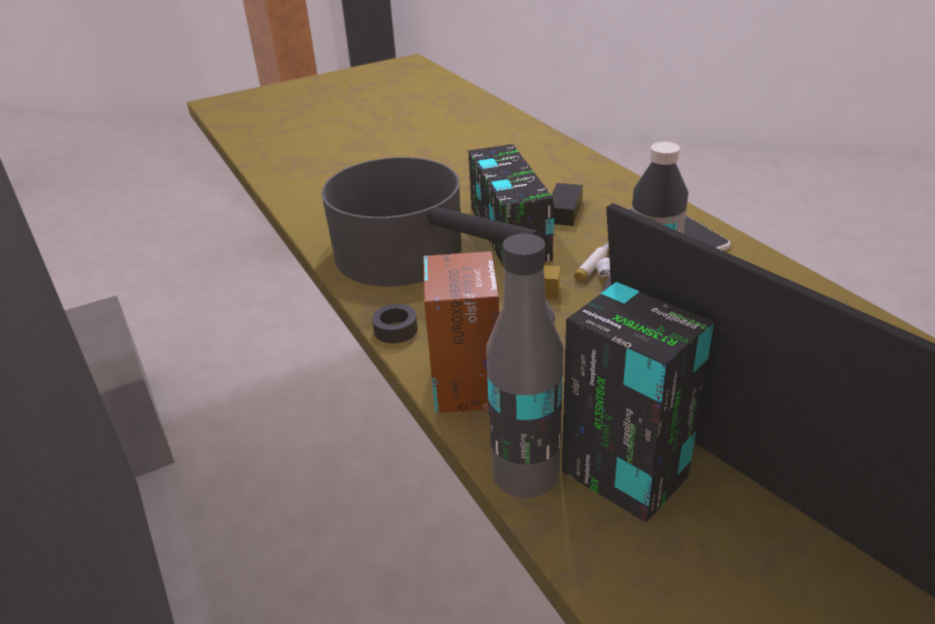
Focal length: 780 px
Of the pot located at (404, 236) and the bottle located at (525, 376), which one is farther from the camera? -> The pot
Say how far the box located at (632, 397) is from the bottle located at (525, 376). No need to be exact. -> 0.08 m
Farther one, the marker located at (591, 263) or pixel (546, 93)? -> Pixel (546, 93)
